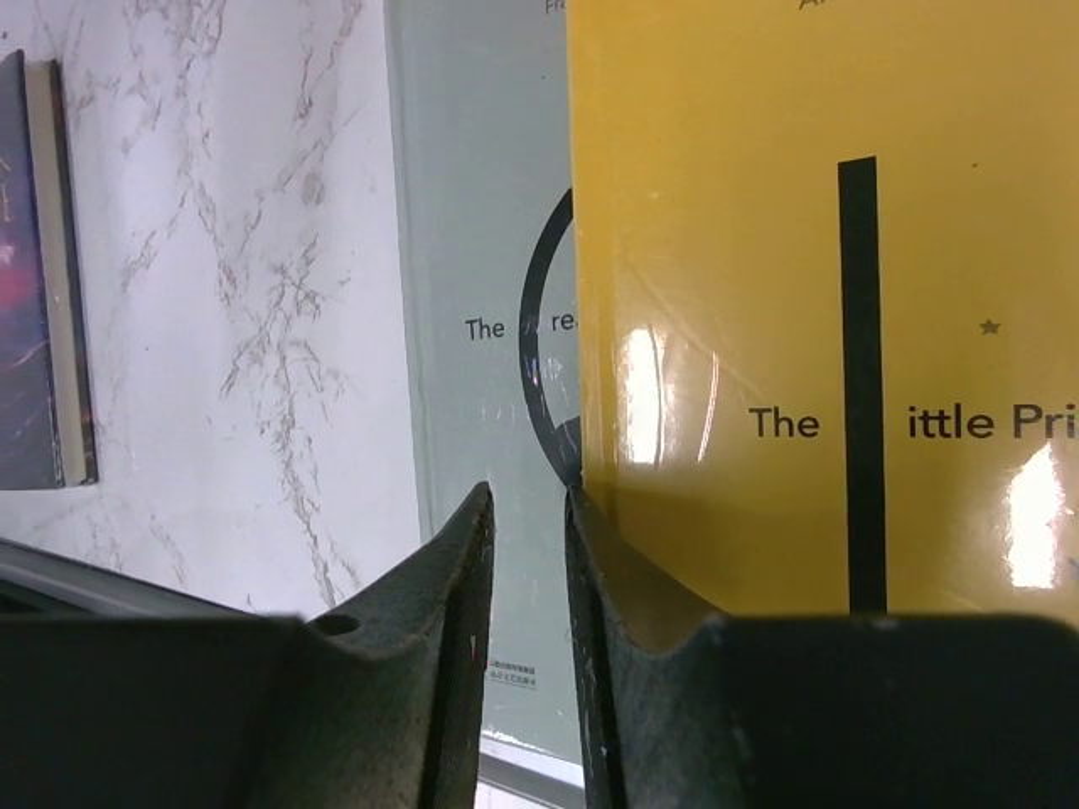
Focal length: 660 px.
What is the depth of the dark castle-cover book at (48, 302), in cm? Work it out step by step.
Real span ≈ 21.5 cm
Endpoints: (48, 63), (48, 487)
Span in the image = 487 - 63 = 424 px
Distance = focal length * real span / span in the image = 660 * 21.5 / 424 = 33.5 cm
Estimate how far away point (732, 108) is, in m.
0.125
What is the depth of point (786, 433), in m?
0.122
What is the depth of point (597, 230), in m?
0.142
